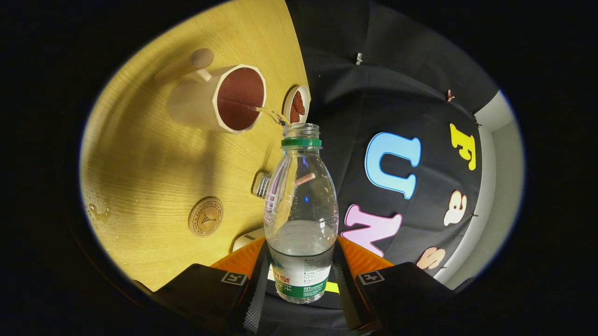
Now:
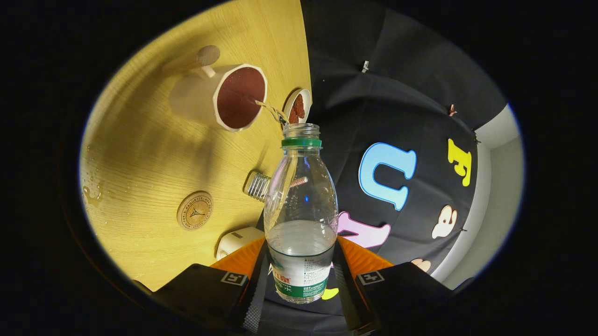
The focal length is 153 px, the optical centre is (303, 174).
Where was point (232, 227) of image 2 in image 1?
[244, 230]
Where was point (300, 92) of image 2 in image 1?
[297, 89]
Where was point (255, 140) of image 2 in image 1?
[259, 140]
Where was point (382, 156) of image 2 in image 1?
[387, 145]
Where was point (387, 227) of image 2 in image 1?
[399, 216]
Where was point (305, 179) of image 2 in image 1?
moved
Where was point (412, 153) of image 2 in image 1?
[416, 140]
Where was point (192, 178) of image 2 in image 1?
[199, 184]
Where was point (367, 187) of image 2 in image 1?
[375, 178]
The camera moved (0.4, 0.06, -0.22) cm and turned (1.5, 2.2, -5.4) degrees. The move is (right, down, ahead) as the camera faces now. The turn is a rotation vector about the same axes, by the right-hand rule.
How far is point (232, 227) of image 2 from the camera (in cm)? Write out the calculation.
In image 1: (244, 230)
Lens distortion: too large to triangulate
Depth: about 40.7 cm
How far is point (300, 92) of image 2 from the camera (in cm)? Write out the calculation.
In image 1: (297, 89)
Lens distortion: too large to triangulate
Depth: about 46.9 cm
